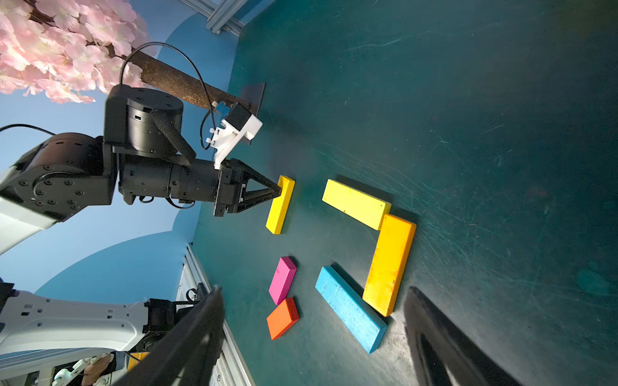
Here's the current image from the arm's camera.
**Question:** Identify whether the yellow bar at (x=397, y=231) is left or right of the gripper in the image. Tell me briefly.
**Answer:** From what I can see, right.

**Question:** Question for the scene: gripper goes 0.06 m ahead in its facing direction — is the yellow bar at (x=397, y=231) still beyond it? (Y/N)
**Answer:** Y.

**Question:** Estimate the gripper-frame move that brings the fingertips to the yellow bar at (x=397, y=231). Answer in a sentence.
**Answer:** It's 0.086 m right, 0.043 m down and 0.109 m forward.

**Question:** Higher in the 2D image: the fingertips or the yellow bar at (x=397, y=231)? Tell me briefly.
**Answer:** The yellow bar at (x=397, y=231) is higher in the 2D image.

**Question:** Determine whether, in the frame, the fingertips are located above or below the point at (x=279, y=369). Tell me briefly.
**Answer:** The fingertips appear above the point at (x=279, y=369) in the frame.

